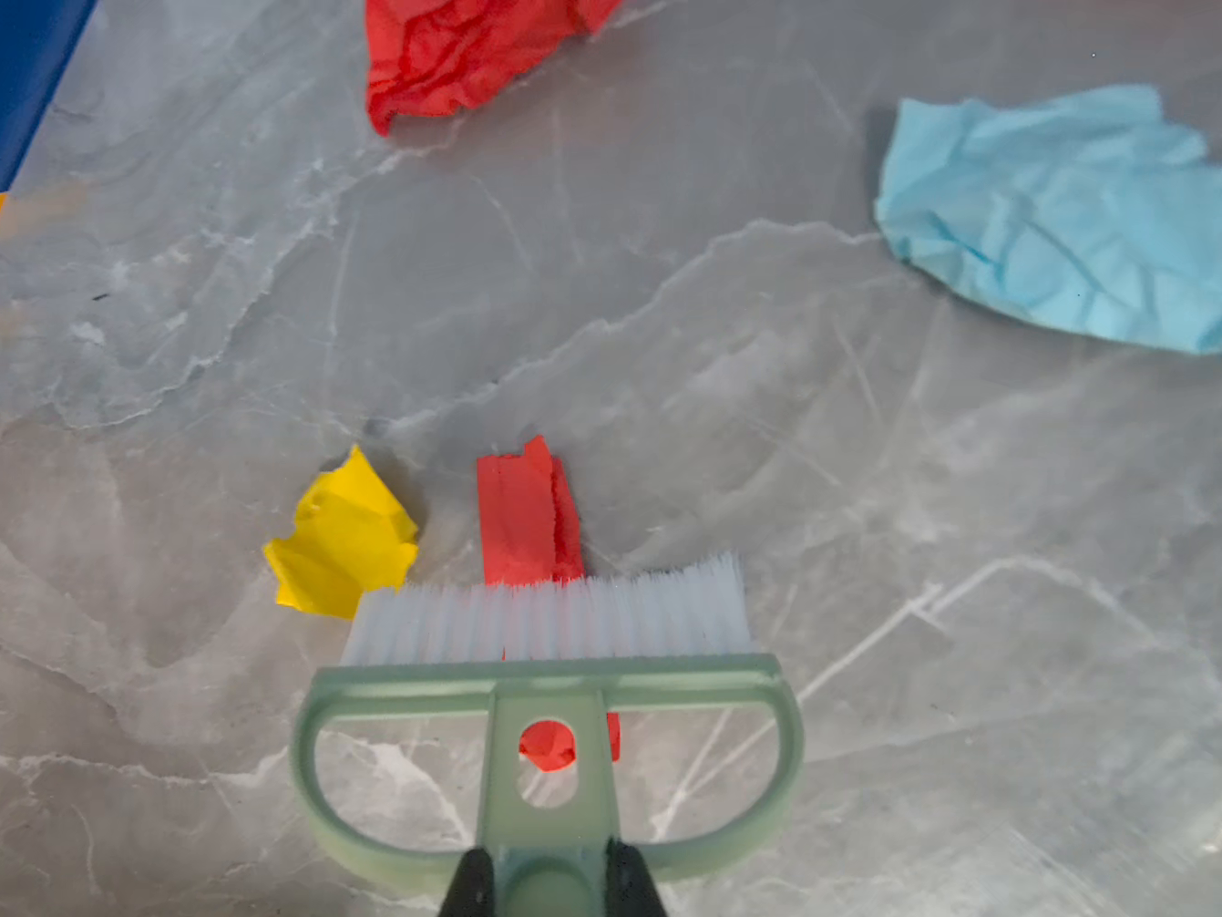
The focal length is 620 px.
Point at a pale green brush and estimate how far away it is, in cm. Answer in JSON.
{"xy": [549, 682], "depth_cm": 11.2}
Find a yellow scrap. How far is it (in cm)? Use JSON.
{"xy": [344, 545], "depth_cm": 20.9}
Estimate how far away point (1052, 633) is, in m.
0.145
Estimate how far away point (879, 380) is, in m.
0.160
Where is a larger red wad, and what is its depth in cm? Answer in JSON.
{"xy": [463, 46], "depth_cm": 19.6}
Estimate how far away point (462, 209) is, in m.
0.209
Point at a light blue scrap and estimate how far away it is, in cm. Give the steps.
Pixel: (1098, 217)
Edges: (1114, 339), (1155, 89)
Span in the image = √((1155 - 1114)² + (339 - 89)²) = 253 px
True span ≈ 5.7 cm
Distance = focal length × true span / span in the image = 620 × 5.7 / 253 = 14.0 cm
